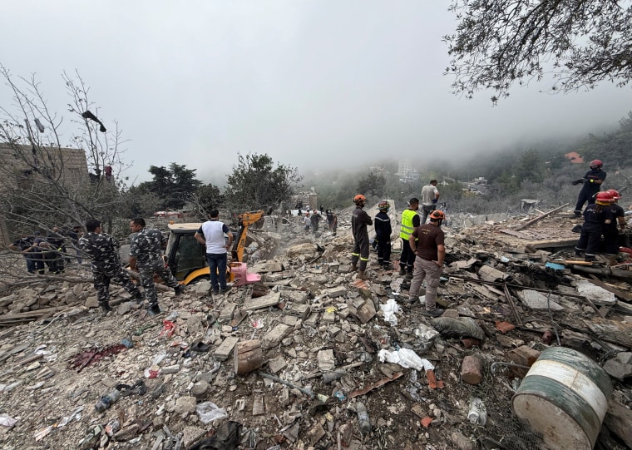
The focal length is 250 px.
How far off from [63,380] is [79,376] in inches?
6.7

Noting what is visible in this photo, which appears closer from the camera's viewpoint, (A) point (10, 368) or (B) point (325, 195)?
(A) point (10, 368)

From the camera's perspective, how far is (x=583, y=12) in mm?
3734

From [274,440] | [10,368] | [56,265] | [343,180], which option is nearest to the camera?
[274,440]

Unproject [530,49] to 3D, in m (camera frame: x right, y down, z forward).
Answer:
(3.60, -2.95, 4.12)

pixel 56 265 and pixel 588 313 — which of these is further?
pixel 56 265

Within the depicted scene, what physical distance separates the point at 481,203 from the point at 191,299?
105ft

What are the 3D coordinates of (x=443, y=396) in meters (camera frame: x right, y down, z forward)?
(1.36, 1.82, 2.61)

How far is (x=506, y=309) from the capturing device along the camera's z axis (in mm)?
3967

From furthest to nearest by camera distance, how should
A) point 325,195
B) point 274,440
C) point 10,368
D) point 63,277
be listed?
1. point 325,195
2. point 63,277
3. point 10,368
4. point 274,440

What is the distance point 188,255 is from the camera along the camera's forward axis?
17.0 ft

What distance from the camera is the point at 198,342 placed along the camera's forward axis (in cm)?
329

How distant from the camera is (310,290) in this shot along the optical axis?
4.45m

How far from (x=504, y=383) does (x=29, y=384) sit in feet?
18.3

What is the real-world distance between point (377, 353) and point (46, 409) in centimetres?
365

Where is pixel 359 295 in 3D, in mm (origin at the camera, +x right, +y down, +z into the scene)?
(726, 1175, 4078)

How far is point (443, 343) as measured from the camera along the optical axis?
316cm

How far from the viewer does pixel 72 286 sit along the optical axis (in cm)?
639

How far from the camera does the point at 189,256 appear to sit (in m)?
5.18

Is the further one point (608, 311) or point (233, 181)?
point (233, 181)

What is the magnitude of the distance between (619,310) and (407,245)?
10.7 feet

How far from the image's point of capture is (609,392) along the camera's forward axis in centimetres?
213

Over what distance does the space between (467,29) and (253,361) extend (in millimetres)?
5894
